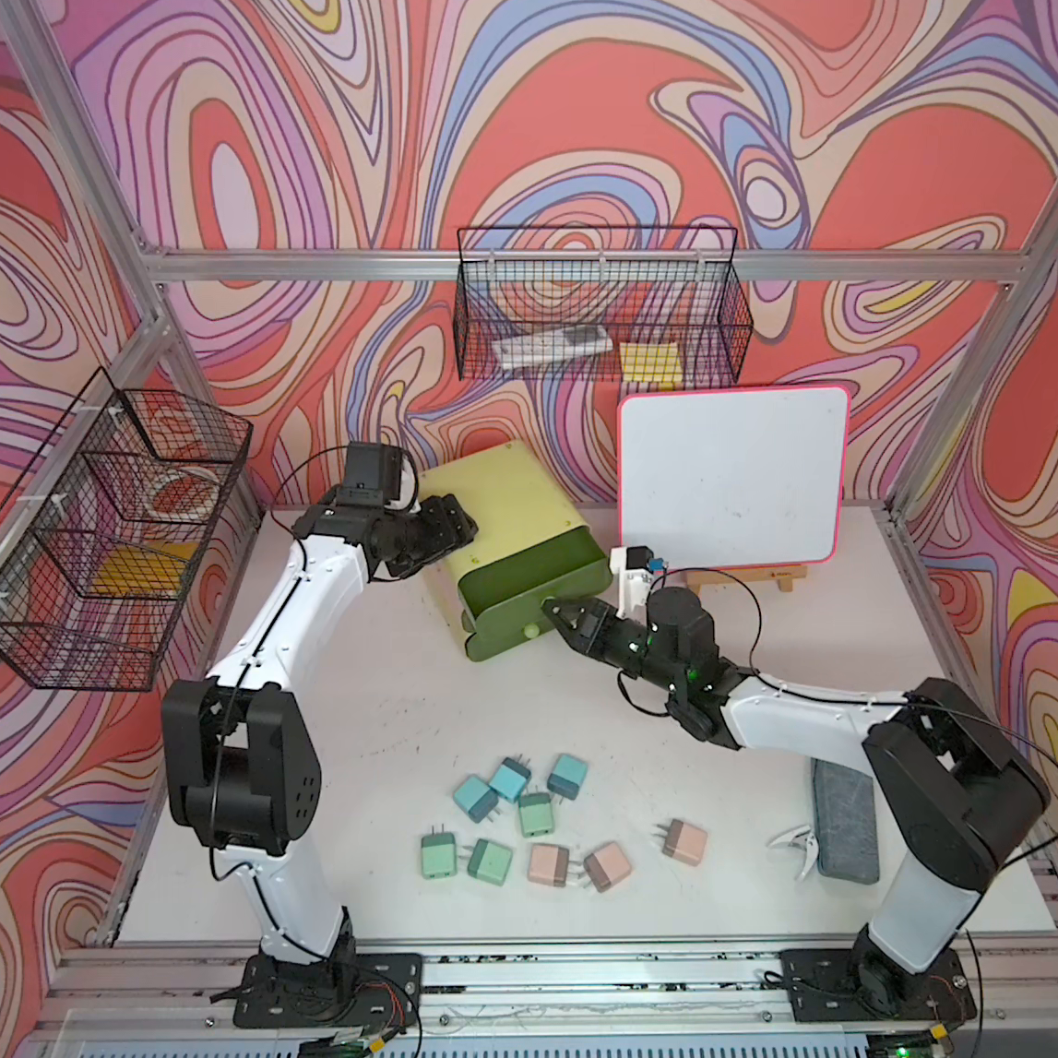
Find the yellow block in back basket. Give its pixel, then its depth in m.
(668, 374), 0.847 m
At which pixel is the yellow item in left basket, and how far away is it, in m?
(158, 568), 0.724 m
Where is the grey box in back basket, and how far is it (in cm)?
(541, 347), 90.1 cm
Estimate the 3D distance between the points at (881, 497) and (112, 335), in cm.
125.7
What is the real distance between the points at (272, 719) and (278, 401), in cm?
76.1
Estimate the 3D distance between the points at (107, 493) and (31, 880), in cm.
43.8
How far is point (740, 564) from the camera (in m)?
1.06
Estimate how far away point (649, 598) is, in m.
0.72
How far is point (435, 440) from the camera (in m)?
1.16
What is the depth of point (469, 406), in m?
1.11
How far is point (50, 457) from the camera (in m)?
0.75
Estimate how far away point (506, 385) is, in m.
1.08
